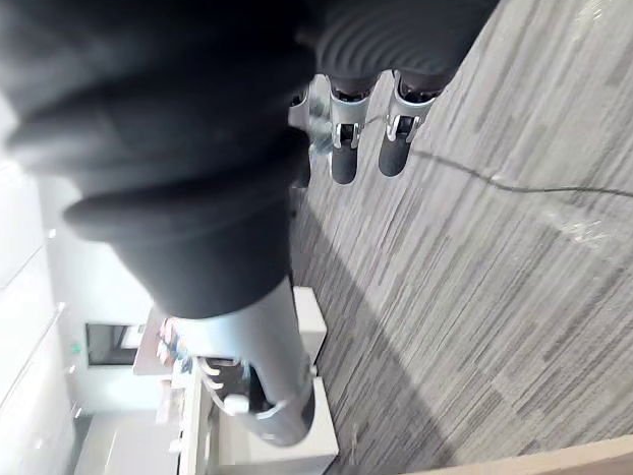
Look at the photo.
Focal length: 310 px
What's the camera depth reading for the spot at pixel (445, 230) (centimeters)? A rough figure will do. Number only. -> 101
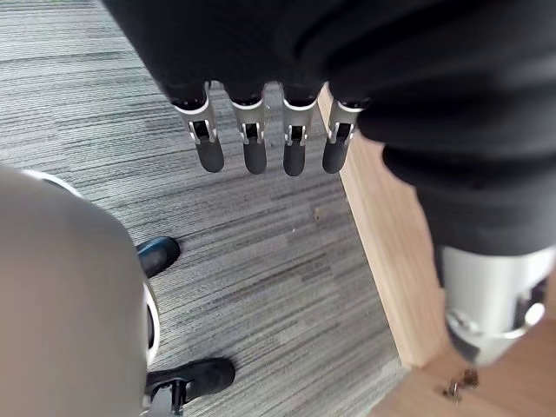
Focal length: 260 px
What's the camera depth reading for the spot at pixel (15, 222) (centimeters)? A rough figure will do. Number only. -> 8
